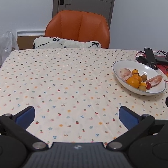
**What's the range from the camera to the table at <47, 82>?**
The camera is 38.4cm from the table at <47, 82>.

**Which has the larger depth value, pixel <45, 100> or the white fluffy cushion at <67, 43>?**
The farther one is the white fluffy cushion at <67, 43>.

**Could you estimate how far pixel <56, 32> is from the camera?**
Roughly 88.0cm.

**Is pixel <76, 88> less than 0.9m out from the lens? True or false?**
true

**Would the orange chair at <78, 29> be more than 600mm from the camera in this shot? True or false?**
true

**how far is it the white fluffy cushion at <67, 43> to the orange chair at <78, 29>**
~17.1cm

